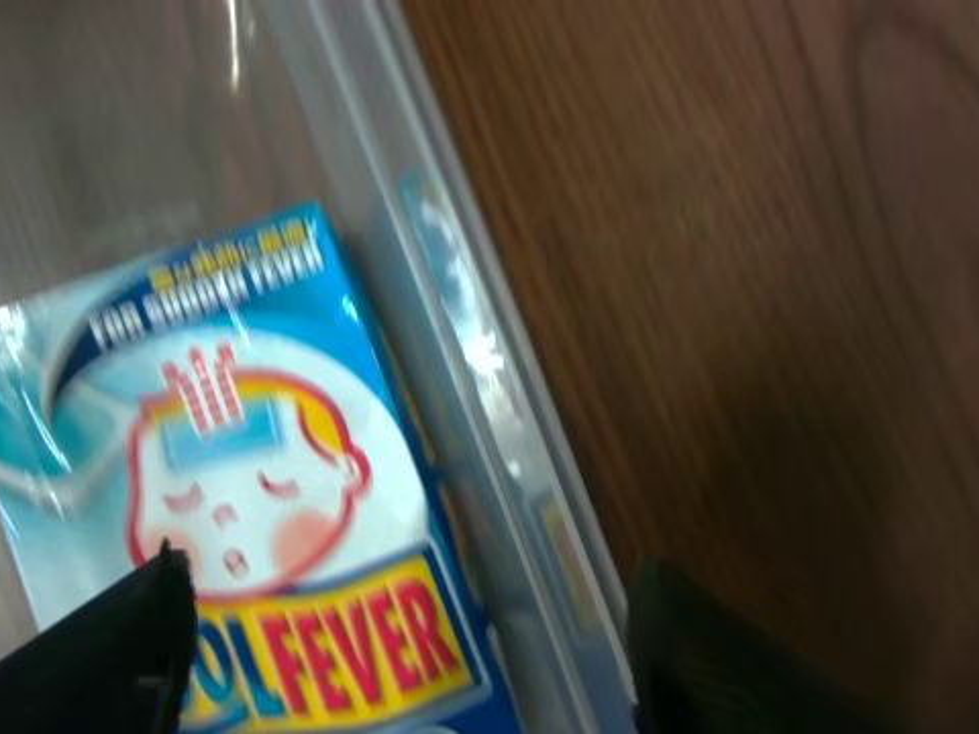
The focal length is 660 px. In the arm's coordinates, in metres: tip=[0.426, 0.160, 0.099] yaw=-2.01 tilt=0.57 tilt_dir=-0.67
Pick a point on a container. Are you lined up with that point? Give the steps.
Container: at (133, 121)
Going straight down, the gripper lands at: (369, 540)
Offset right in the picture ≈ -0.073 m
Offset up in the picture ≈ 0.125 m
Picture right, in the arm's axes = (cos(yaw), sin(yaw)) = (cos(-2.01), sin(-2.01)) = (-0.425, -0.905)
Picture up, in the arm's axes = (-sin(yaw), cos(yaw)) = (0.905, -0.425)
Move = offset right · picture right + offset up · picture up = -0.073 · (-0.425, -0.905) + 0.125 · (0.905, -0.425) = (0.144, 0.013) m
Target = tip + move = (0.426, 0.160) + (0.144, 0.013) = (0.570, 0.173) m
Distance to move = √(0.144² + 0.013²) = 0.145 m
Lined up (within 0.02 m)? 0.145 ≥ 0.02, so no
